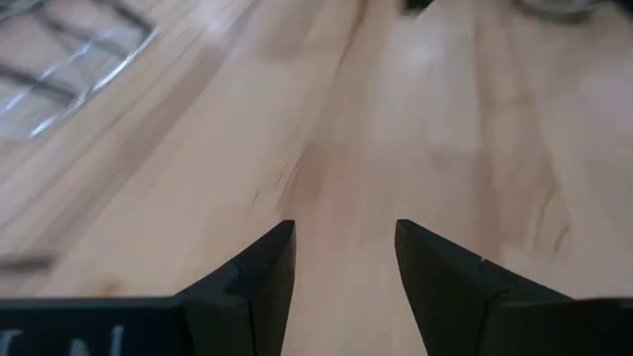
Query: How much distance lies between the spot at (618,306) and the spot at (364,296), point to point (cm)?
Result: 15.1
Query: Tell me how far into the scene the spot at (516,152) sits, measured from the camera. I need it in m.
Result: 0.249
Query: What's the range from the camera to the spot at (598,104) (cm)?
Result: 29.0
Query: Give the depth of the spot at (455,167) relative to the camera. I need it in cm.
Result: 23.8
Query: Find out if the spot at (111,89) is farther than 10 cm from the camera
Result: yes
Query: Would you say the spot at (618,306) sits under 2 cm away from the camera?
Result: no
